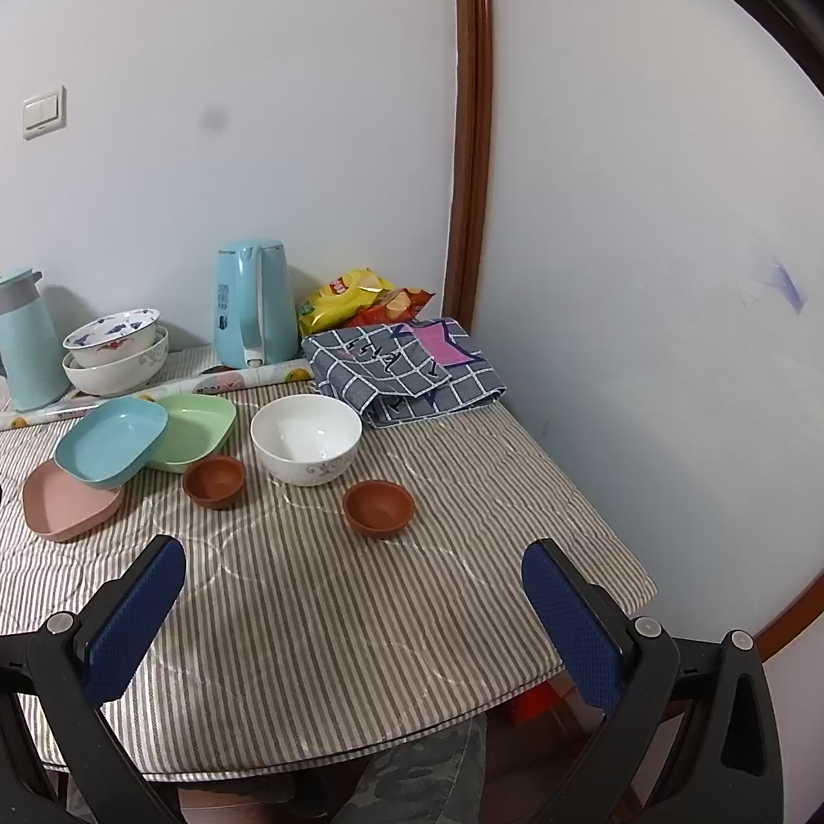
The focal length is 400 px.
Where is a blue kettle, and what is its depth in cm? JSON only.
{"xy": [255, 317], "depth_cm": 52.8}
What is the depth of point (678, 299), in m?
0.34
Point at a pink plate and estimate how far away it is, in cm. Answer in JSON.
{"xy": [62, 508], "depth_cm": 37.5}
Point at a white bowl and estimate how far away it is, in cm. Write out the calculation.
Location: (305, 438)
Edge pixels: (252, 440), (359, 440)
Size in pixels = 359 - 252 = 107 px
Actual size: about 11.8 cm
Depth = focal length * actual size / size in pixels = 400 * 11.8 / 107 = 44.1 cm
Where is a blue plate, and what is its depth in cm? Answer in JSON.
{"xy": [115, 438], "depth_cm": 43.6}
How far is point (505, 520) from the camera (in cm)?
40.3
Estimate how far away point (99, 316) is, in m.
0.62
